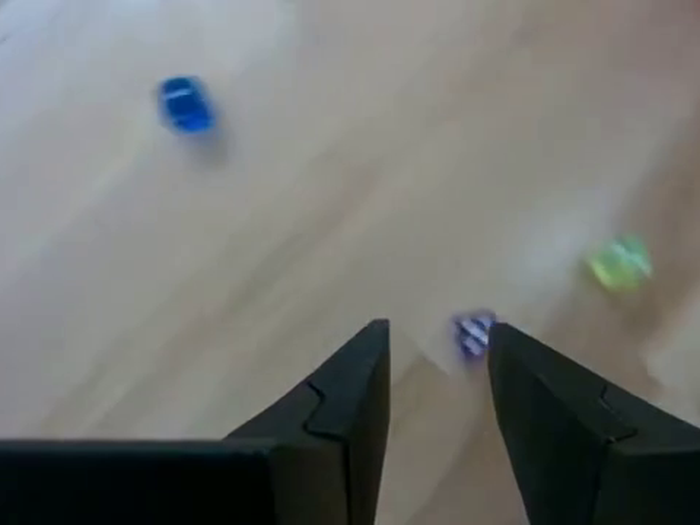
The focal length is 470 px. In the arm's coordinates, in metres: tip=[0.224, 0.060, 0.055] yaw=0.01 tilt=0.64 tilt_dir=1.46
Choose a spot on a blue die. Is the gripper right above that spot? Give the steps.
Blue die: at (184, 105)
Spot straight below the gripper: (411, 368)
Gap right in the picture ≈ -0.082 m
Gap up in the picture ≈ 0.092 m
Picture right, in the arm's axes = (cos(yaw), sin(yaw)) = (cos(0.01), sin(0.01)) = (1.000, 0.010)
Picture up, in the arm's axes = (-sin(yaw), cos(yaw)) = (-0.010, 1.000)
Move = gap right × picture right + gap up × picture up = -0.082 × (1.000, 0.010) + 0.092 × (-0.010, 1.000) = (-0.083, 0.091) m
Goal = tip + move = (0.224, 0.060) + (-0.083, 0.091) = (0.141, 0.151) m
Length of the move = √((-0.083)² + 0.091²) = 0.123 m
Lined up (within 0.02 m)? 0.123 ≥ 0.02, so no
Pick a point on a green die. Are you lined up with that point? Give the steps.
Green die: at (620, 263)
Spot straight below the gripper: (411, 368)
Gap right in the picture ≈ 0.076 m
Gap up in the picture ≈ 0.036 m
Picture right, in the arm's axes = (cos(yaw), sin(yaw)) = (cos(0.01), sin(0.01)) = (1.000, 0.010)
Picture up, in the arm's axes = (-sin(yaw), cos(yaw)) = (-0.010, 1.000)
Move = gap right × picture right + gap up × picture up = 0.076 × (1.000, 0.010) + 0.036 × (-0.010, 1.000) = (0.076, 0.037) m
Goal = tip + move = (0.224, 0.060) + (0.076, 0.037) = (0.300, 0.097) m
Length of the move = √(0.076² + 0.037²) = 0.085 m
Lined up (within 0.02 m)? 0.085 ≥ 0.02, so no
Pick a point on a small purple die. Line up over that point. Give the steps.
Small purple die: at (474, 334)
Spot straight below the gripper: (411, 368)
Gap right in the picture ≈ 0.022 m
Gap up in the picture ≈ 0.011 m
Picture right, in the arm's axes = (cos(yaw), sin(yaw)) = (cos(0.01), sin(0.01)) = (1.000, 0.010)
Picture up, in the arm's axes = (-sin(yaw), cos(yaw)) = (-0.010, 1.000)
Move = gap right × picture right + gap up × picture up = 0.022 × (1.000, 0.010) + 0.011 × (-0.010, 1.000) = (0.022, 0.011) m
Goal = tip + move = (0.224, 0.060) + (0.022, 0.011) = (0.246, 0.071) m
Length of the move = √(0.022² + 0.011²) = 0.025 m
Already lined up (within 0.02 m)? 0.025 ≥ 0.02, so no
